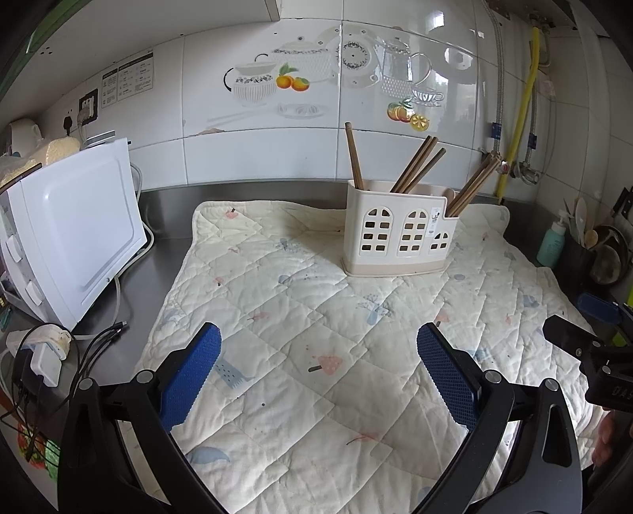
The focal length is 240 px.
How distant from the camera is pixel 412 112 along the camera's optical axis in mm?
424

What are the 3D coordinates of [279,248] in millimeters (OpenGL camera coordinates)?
(-75, 13, -454)

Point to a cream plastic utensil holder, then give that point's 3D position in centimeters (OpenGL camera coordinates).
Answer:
(397, 233), at (11.9, 3.3, -35.6)

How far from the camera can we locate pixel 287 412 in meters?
0.20

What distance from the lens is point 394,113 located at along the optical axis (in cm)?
42.7

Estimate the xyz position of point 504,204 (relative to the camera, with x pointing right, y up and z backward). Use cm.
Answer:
(50.6, 14.1, -51.4)

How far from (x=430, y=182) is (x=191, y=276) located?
21.08 inches

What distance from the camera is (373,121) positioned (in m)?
0.43

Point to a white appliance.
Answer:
(71,229)

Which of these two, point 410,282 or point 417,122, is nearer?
point 410,282

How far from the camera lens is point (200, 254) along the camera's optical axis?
43.0 cm

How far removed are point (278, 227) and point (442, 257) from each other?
1.067ft

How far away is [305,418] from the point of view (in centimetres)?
19.1

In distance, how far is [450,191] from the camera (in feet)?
1.25

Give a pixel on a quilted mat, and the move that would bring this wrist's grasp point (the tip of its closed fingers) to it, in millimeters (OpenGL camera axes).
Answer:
(317, 336), offset (-2, -62, -151)

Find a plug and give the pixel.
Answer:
(44, 356)

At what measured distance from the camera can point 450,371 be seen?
7.4 cm

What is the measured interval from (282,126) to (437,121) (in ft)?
1.11

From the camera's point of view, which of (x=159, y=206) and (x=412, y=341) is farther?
(x=159, y=206)

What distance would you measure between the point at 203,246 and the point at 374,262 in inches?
13.02

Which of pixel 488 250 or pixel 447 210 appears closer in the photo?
pixel 447 210
